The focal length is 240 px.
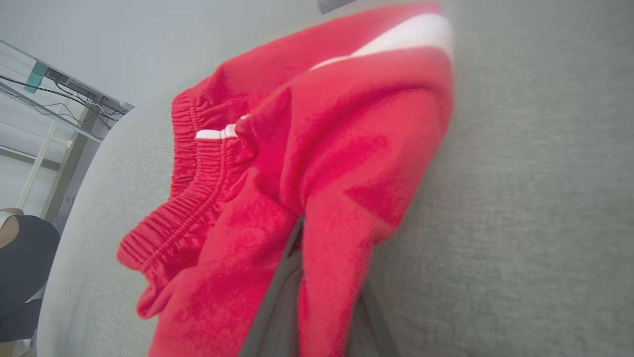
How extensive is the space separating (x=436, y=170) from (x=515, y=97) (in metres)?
0.05

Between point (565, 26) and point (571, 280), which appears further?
point (565, 26)

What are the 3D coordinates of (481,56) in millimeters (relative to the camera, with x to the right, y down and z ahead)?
(92, -67, 129)

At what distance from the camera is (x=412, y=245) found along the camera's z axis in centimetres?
10.7

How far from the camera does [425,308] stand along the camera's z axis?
0.315 feet

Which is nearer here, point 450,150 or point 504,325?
point 504,325

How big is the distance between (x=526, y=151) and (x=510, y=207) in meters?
0.03

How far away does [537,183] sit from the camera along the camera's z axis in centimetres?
9.4

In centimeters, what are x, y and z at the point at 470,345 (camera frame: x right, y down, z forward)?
(5.7, 6.0, 8.5)

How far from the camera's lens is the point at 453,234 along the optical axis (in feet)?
0.33

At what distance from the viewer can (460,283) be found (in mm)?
93

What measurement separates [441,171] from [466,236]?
31 mm

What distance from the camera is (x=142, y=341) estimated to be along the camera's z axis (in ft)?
0.55

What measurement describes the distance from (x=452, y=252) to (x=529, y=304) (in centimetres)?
2.9

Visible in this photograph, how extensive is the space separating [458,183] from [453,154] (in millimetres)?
15

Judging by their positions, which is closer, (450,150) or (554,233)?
(554,233)

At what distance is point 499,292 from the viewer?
87mm

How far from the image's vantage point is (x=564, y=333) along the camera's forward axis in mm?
74

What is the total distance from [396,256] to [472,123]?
7.4cm

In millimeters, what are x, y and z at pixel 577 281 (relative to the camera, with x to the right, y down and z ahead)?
(90, 35, 77)

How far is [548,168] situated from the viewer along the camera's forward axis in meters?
0.09
